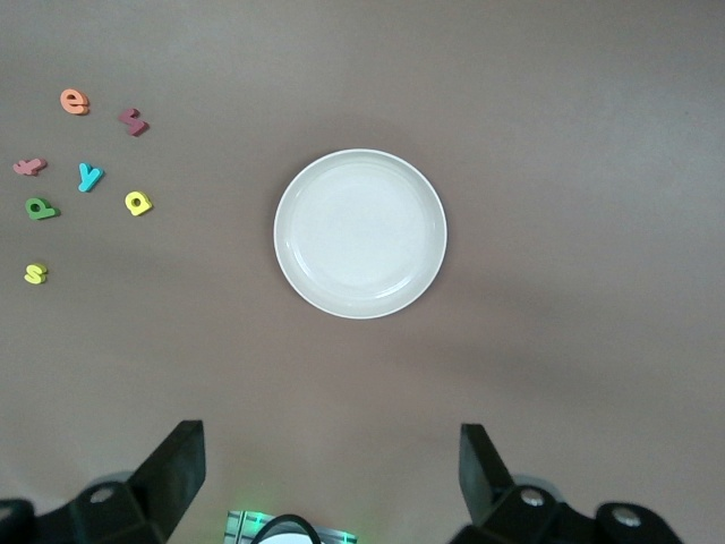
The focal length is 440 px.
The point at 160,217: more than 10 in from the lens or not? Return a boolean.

True

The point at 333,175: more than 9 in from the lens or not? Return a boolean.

True

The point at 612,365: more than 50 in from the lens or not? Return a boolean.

False

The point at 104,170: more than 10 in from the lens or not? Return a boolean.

True

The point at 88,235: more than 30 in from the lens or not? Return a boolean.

False

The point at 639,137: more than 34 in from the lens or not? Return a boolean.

False

